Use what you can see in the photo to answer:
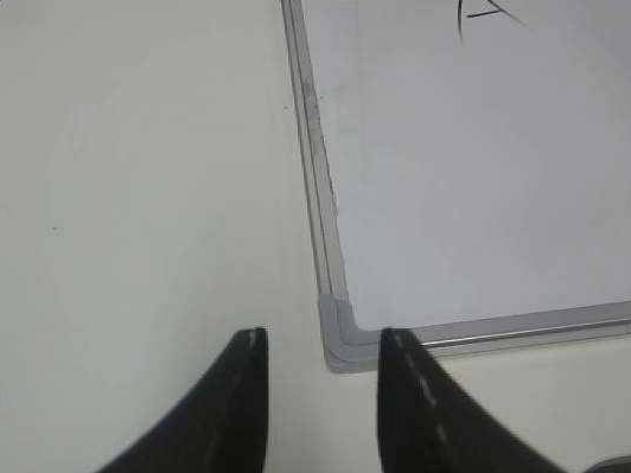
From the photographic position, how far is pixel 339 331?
36.8 cm

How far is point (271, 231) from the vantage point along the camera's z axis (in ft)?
1.375

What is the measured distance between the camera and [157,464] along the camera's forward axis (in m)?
0.073

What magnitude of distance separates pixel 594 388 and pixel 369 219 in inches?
6.76

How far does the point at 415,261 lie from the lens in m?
0.393

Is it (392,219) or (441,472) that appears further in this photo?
(392,219)

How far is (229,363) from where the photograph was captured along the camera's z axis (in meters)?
0.101

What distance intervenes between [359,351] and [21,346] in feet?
0.715

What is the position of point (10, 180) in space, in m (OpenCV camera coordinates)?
(-0.246, -0.045, 0.467)

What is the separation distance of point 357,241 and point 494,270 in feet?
0.299

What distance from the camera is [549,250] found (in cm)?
38.9

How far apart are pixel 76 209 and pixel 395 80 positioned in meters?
0.281

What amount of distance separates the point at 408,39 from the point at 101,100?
28.2 centimetres

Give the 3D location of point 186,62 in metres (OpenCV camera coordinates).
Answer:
(-0.120, -0.163, 0.540)

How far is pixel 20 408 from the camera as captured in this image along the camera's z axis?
35.5 cm

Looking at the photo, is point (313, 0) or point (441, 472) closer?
point (441, 472)

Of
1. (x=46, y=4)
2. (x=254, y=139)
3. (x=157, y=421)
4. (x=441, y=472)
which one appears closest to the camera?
(x=441, y=472)

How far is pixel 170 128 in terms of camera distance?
49.0cm

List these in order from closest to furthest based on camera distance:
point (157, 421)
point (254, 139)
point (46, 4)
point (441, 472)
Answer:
point (441, 472), point (157, 421), point (254, 139), point (46, 4)

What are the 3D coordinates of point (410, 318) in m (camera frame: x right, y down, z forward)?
(0.060, 0.051, 0.369)

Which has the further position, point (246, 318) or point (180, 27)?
point (180, 27)

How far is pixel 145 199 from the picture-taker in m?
0.446

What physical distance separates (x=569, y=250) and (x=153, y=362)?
277 millimetres
